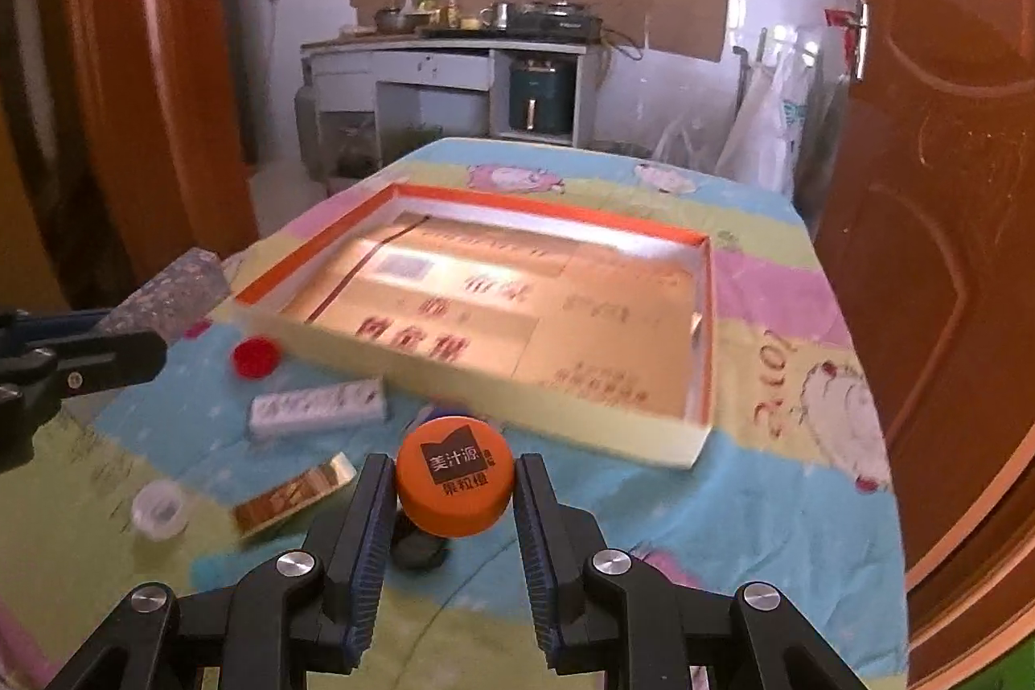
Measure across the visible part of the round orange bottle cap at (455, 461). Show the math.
Physical span ~ 3.0 cm
Edge pixels: (455, 416), (455, 536)
Apparent span = 536 - 416 = 120 px
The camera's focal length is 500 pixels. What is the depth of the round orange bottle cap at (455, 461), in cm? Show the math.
Distance = focal length * physical span / apparent span = 500 * 3.0 / 120 = 12.5 cm
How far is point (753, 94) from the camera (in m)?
1.241
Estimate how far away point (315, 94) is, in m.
1.942
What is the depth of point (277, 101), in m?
2.575
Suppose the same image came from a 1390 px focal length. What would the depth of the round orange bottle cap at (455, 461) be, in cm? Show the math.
Distance = focal length * physical span / apparent span = 1390 * 3.0 / 120 = 34.8 cm
